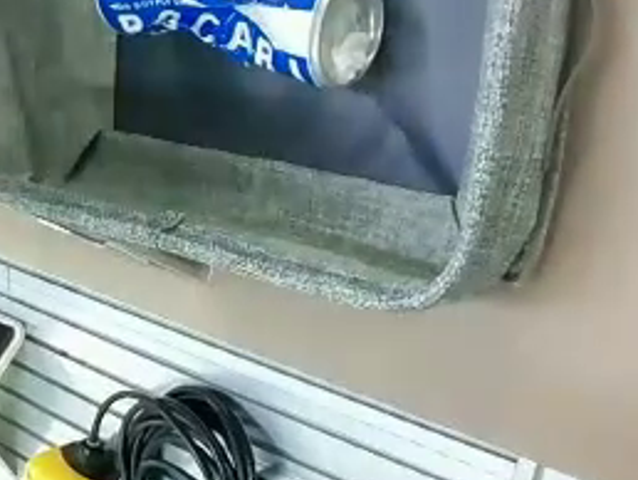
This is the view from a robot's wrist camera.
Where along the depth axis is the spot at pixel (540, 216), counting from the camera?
It's roughly 13.4in from the lens.
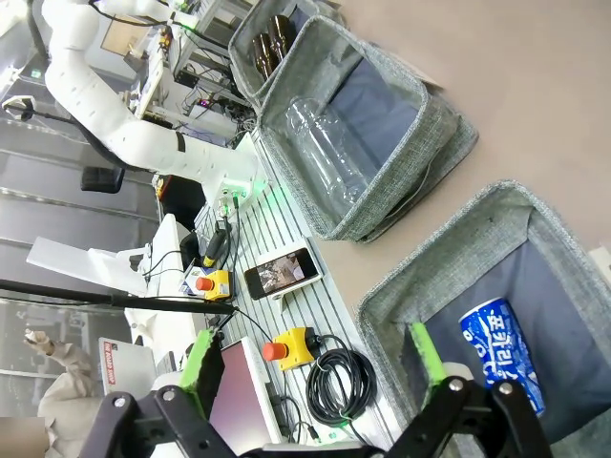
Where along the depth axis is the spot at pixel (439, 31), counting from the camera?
It's roughly 16.6in from the lens.
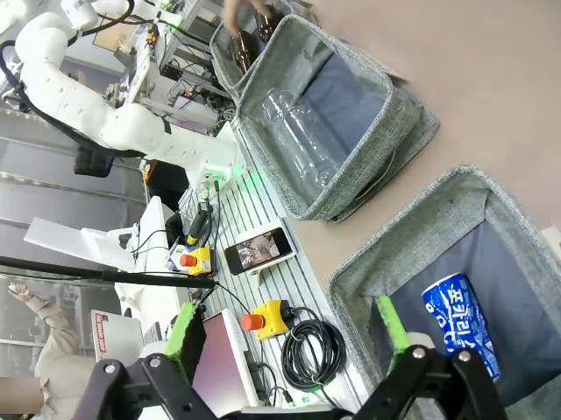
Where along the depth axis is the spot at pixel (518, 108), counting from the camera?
It's roughly 11.3in from the lens.
